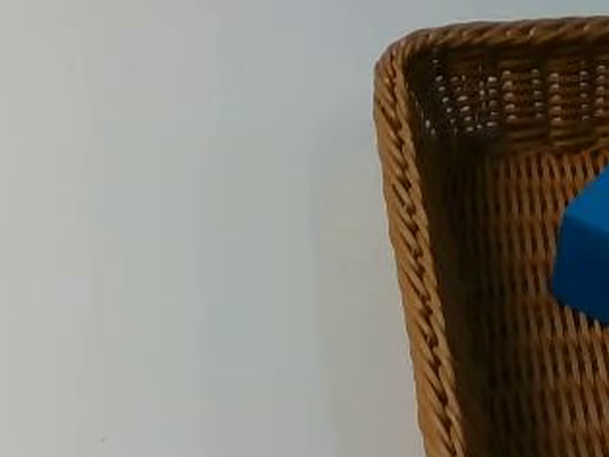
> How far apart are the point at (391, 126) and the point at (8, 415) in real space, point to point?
20.3 cm.
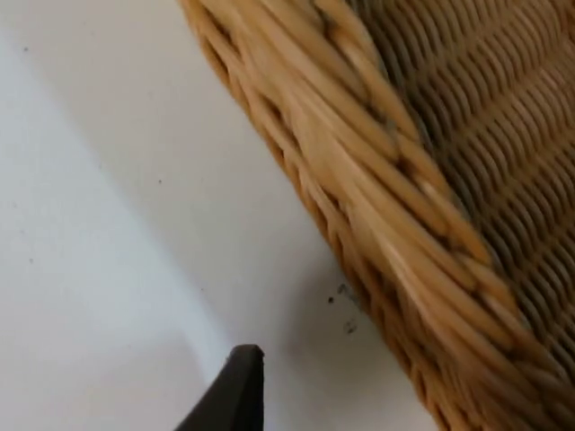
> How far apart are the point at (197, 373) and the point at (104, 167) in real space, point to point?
5.7 cm.
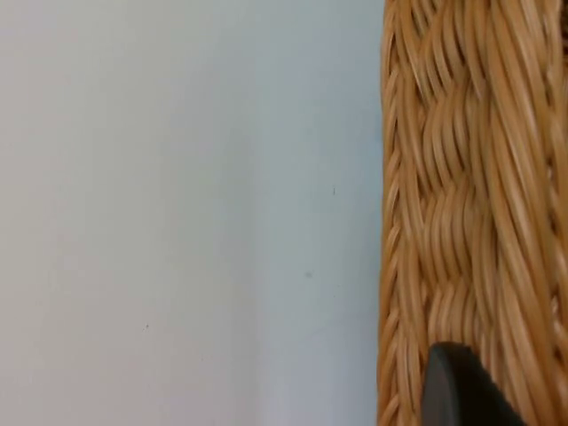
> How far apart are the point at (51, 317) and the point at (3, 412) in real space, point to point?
4.8 cm.
